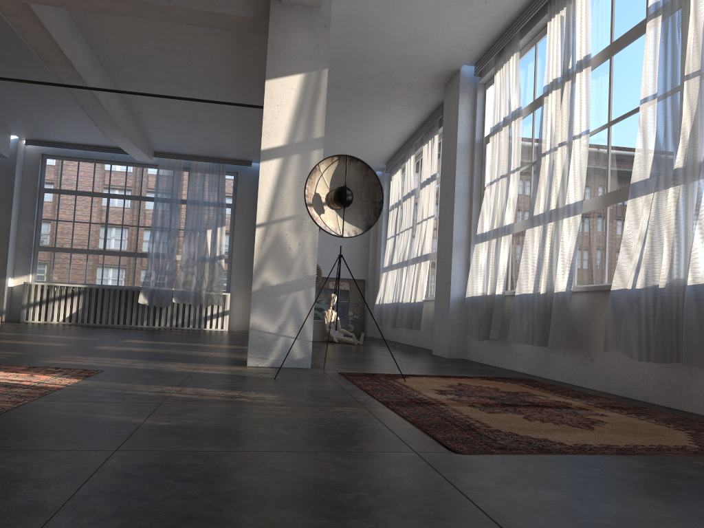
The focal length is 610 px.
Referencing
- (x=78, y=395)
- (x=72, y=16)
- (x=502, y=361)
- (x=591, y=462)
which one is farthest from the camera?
(x=72, y=16)

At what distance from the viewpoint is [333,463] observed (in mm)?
2139

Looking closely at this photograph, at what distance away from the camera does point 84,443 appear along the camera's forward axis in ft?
7.34

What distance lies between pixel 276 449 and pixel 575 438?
1.40m

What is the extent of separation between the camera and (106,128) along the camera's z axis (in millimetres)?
10442

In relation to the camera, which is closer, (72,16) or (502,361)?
(502,361)

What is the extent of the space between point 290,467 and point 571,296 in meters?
4.06

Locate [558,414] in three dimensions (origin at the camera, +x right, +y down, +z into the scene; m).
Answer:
(1.04, 0.79, 3.50)

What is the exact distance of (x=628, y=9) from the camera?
16.8 feet

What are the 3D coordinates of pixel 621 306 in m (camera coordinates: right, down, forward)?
(1.76, 0.21, 4.40)

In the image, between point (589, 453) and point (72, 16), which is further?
point (72, 16)

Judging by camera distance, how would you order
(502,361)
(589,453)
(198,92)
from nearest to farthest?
(589,453)
(502,361)
(198,92)

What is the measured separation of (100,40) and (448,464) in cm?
800

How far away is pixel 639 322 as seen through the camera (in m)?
4.15

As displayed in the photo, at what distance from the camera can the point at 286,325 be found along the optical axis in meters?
5.68

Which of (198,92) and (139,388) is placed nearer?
(139,388)

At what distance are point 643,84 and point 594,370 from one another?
7.55 feet

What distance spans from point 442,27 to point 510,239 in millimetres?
2678

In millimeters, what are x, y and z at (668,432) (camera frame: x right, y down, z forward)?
(1473, 788, 3085)

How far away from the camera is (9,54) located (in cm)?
869

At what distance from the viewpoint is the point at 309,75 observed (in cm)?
585

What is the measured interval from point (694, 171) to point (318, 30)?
3.67 meters

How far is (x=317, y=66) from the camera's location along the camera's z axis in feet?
19.3
